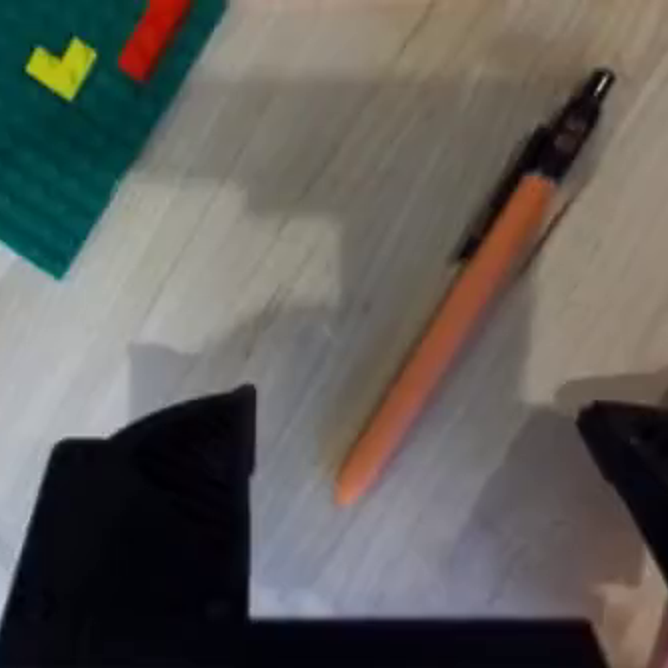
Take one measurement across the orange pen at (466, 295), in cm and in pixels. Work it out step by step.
Actual span ~ 14.7 cm
Endpoints: (342, 503), (602, 70)
Span in pixels = sqrt((602 - 342)**2 + (503 - 70)**2) = 505 px
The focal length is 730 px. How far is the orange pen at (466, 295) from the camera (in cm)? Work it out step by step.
Distance from the camera = focal length * actual span / span in pixels = 730 * 14.7 / 505 = 21.2 cm
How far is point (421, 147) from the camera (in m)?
0.22
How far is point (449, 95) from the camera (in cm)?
21.6
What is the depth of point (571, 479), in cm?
22.9
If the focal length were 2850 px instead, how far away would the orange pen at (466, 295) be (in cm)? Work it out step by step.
Distance from the camera = focal length * actual span / span in pixels = 2850 * 14.7 / 505 = 83.0 cm
